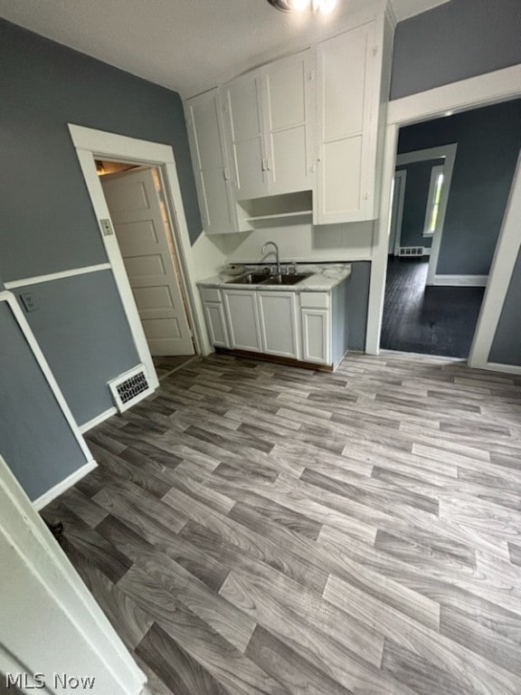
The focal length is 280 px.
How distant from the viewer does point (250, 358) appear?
319 centimetres

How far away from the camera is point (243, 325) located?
9.77ft

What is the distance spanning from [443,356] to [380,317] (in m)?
0.74

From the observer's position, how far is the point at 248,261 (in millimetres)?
3311

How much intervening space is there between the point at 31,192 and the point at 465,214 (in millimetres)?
5582

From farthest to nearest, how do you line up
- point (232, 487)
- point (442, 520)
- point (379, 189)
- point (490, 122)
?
point (490, 122) > point (379, 189) > point (232, 487) > point (442, 520)

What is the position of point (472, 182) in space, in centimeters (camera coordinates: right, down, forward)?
(327, -254, 433)

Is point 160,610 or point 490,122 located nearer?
point 160,610

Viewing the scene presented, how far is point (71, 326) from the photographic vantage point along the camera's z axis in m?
2.12

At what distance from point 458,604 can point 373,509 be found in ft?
1.44

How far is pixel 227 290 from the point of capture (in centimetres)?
290

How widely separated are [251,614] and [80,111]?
316 cm

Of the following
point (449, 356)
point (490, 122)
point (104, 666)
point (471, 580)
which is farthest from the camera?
point (490, 122)

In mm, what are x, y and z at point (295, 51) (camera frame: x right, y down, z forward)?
(259, -2206, 2092)

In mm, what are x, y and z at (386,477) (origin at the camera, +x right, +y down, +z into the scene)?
(730, 751, 1624)

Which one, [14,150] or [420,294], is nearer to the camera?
[14,150]

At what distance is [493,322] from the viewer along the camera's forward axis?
236cm

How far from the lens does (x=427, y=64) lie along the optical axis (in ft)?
6.55

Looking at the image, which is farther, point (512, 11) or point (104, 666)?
point (512, 11)

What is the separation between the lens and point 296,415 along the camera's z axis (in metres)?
2.19

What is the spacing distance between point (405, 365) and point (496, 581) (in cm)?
178

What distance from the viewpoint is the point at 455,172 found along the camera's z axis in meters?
4.39

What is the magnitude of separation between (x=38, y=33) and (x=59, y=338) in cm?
192
